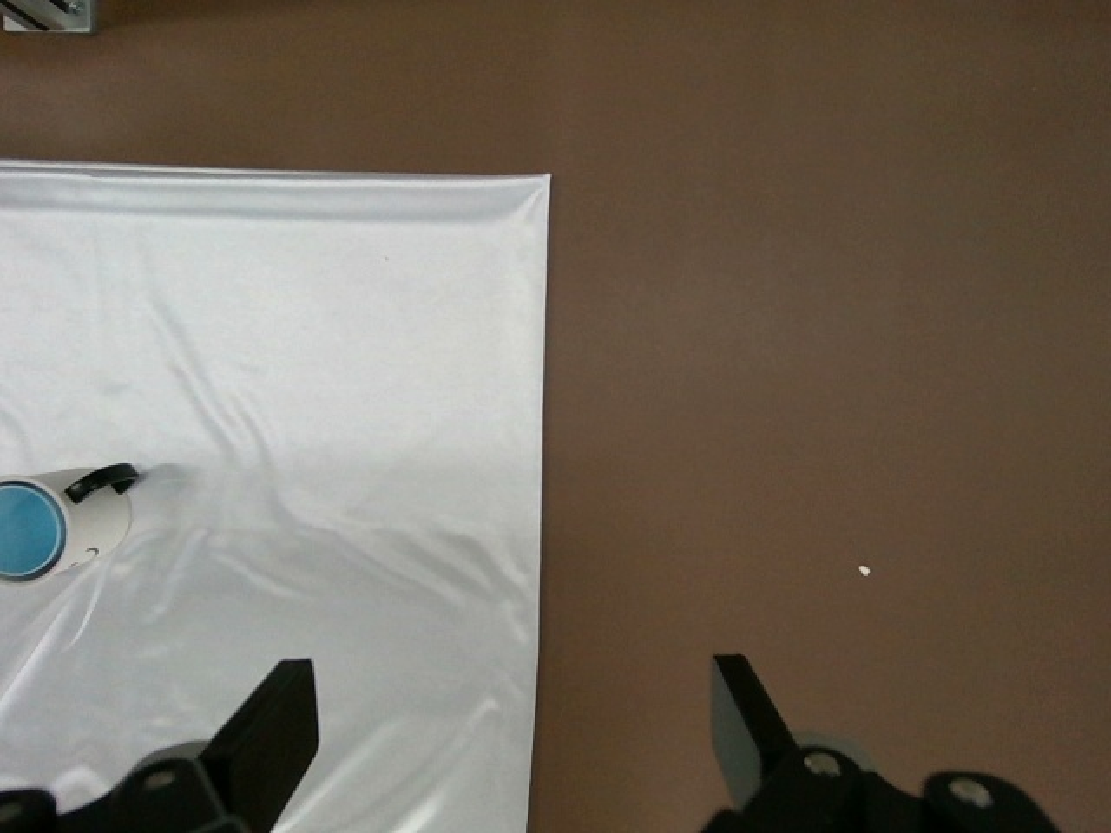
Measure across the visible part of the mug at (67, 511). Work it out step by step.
Actual size ≈ 8.5 cm
Edges: (63, 472), (74, 568)
Apparent size = sqrt((74 - 63)^2 + (568 - 472)^2) = 97 px
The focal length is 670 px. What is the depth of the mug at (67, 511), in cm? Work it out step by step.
Distance = focal length * actual size / apparent size = 670 * 8.5 / 97 = 58.7 cm
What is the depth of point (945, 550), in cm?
62.1
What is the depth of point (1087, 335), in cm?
60.4
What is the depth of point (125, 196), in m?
0.628
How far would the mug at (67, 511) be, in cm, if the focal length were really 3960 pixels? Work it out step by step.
Distance = focal length * actual size / apparent size = 3960 * 8.5 / 97 = 347.0 cm
